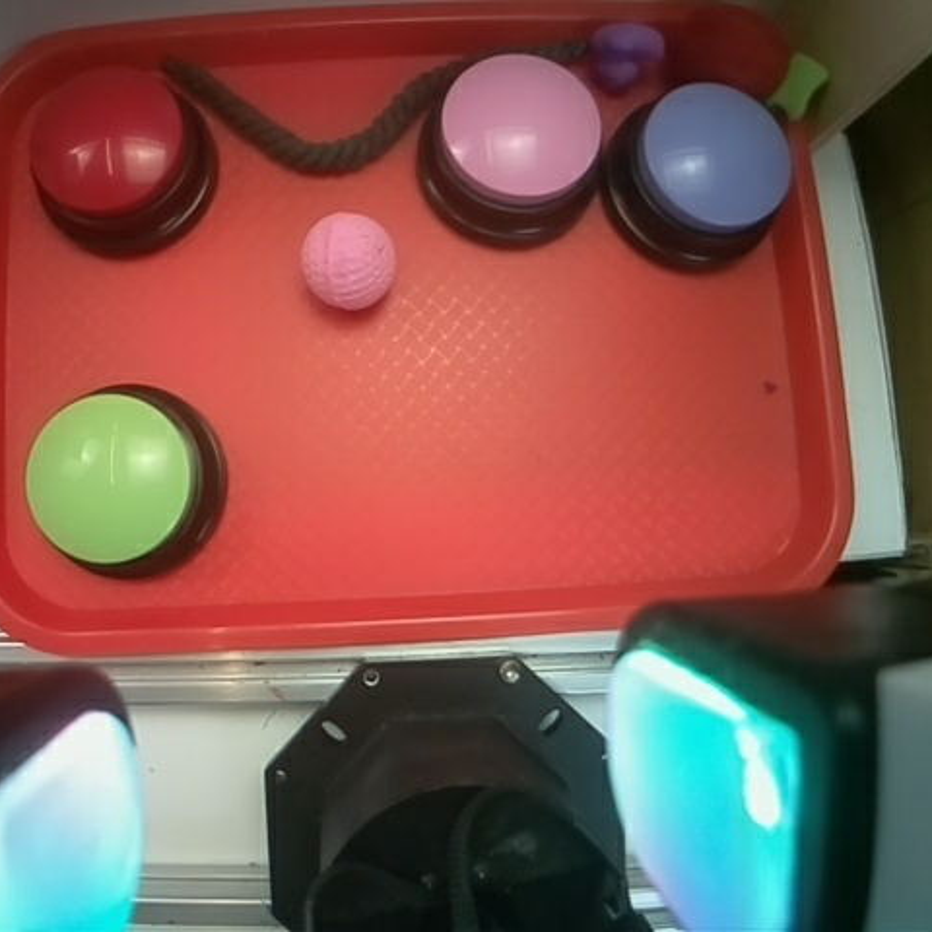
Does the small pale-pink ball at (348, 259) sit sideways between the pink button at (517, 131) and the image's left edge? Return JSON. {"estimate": "yes"}
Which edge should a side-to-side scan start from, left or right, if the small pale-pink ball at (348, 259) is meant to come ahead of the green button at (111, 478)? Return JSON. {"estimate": "right"}
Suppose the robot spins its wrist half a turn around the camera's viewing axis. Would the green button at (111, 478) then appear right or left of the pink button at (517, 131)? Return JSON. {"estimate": "right"}
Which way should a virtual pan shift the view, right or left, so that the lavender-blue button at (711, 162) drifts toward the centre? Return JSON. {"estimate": "right"}
